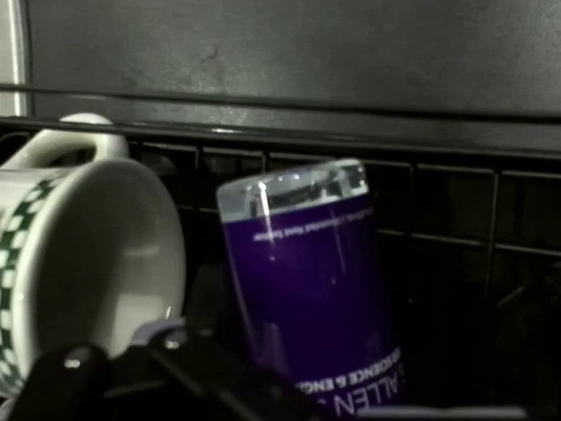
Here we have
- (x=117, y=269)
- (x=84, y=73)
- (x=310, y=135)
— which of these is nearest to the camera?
(x=117, y=269)

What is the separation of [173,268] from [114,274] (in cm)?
2.3

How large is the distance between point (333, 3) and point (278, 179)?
119 millimetres

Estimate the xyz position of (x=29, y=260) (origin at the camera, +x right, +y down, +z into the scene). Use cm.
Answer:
(-6.7, 1.3, 14.3)

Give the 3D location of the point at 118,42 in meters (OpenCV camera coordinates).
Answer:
(-0.082, -0.084, 0.273)

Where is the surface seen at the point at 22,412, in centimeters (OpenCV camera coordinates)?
(-4.3, 3.4, 8.9)

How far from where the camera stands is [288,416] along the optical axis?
84 mm

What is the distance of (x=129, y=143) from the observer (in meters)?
0.22

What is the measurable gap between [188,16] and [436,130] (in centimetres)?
12.8

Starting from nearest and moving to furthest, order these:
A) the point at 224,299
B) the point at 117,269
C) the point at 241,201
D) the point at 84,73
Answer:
1. the point at 224,299
2. the point at 241,201
3. the point at 117,269
4. the point at 84,73

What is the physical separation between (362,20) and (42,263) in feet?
0.54

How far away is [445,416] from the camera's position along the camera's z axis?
9.4 centimetres

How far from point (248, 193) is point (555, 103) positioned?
5.38 inches

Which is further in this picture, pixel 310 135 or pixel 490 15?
pixel 310 135

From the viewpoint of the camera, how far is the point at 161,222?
0.21 m

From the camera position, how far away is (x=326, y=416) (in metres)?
0.08

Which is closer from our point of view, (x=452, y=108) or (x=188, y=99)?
(x=452, y=108)

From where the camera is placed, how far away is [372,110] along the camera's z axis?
0.24 metres

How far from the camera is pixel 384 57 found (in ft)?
0.77

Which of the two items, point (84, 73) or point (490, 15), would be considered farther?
point (84, 73)

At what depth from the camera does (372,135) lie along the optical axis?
0.24 metres

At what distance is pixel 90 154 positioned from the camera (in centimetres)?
21.6

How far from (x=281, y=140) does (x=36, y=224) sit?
0.297 ft
